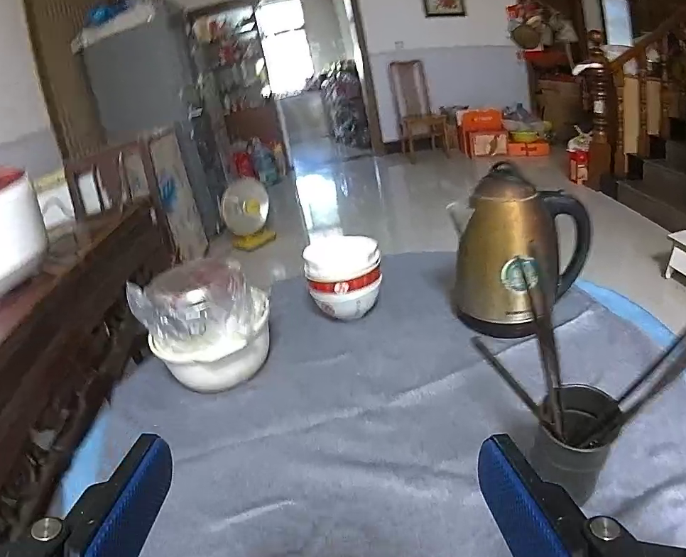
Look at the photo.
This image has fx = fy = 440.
the surface at (523, 65) depth value: 4.29 m
the surface at (336, 86) depth value: 4.53 m
the surface at (675, 432) depth value: 0.37 m
